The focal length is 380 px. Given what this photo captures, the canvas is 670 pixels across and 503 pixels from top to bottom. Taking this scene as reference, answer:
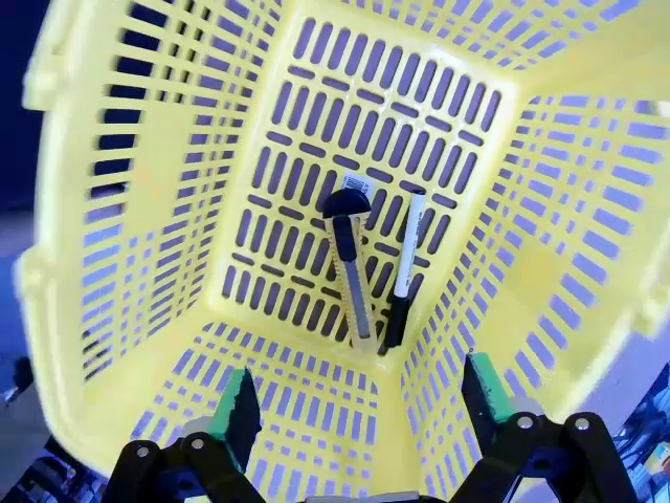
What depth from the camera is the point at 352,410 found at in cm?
28.9

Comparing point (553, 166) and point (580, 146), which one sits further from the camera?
point (553, 166)

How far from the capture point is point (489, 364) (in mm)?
122

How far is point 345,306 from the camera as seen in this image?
1.037 feet

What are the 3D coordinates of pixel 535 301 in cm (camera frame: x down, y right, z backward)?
(2.5, 10.8, -18.2)

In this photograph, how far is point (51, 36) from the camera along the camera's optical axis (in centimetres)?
9.3

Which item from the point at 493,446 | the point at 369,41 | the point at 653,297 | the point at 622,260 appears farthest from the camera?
the point at 369,41

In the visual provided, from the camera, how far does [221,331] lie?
1.040 feet

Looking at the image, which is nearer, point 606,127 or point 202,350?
point 606,127

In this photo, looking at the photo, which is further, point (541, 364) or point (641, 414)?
point (641, 414)

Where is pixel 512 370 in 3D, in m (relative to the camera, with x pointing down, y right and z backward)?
(0.061, 0.095, -0.180)

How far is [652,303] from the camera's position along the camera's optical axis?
108 millimetres

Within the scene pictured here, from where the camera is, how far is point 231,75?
0.720 ft

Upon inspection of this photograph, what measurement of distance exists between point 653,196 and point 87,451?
0.326m

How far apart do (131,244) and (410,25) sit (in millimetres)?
233

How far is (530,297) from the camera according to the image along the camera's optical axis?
0.616 ft

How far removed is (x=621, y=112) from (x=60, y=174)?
10.21 inches

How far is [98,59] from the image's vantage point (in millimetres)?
115

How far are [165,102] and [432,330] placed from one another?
0.249 metres

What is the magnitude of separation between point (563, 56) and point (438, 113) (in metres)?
0.109

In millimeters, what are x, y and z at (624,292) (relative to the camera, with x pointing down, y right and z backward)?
(16, 119, -122)

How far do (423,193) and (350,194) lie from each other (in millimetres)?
58

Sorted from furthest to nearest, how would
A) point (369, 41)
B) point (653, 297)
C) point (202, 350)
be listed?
point (202, 350), point (369, 41), point (653, 297)
